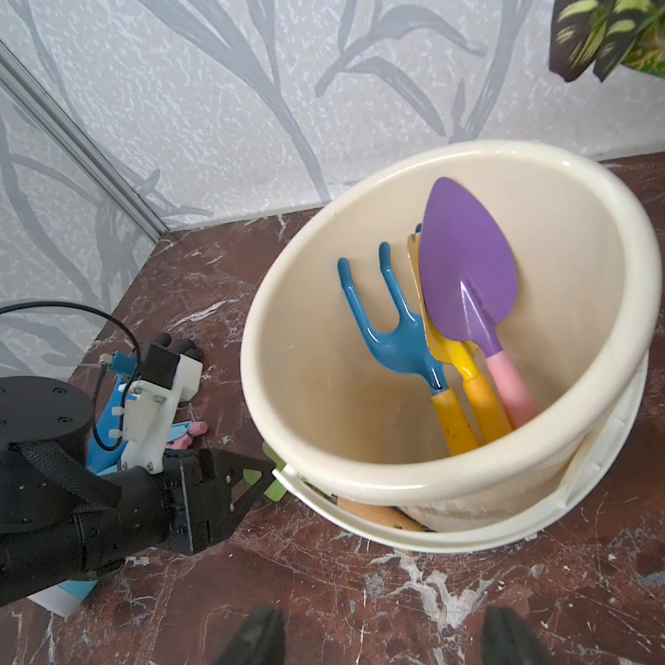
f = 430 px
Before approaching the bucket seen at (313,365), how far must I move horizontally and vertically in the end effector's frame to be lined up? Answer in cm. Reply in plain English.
Aligning the claw with the bucket seen at (313,365) in the tool frame takes 4.8 centimetres to the left and 3.6 centimetres down.
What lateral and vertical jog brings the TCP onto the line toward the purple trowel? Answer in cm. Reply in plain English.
Go 6.0 centimetres to the right and 1.7 centimetres up.
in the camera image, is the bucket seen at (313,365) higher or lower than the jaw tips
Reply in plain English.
The bucket seen at (313,365) is higher in the camera image.
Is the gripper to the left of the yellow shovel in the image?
Yes
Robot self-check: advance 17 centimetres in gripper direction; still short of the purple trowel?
Yes
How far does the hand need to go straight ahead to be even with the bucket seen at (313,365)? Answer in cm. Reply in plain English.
Approximately 20.6 centimetres.
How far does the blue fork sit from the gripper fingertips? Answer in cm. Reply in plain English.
Approximately 22.5 centimetres.
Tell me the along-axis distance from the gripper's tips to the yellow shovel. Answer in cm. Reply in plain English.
20.7 centimetres in the pointing direction.
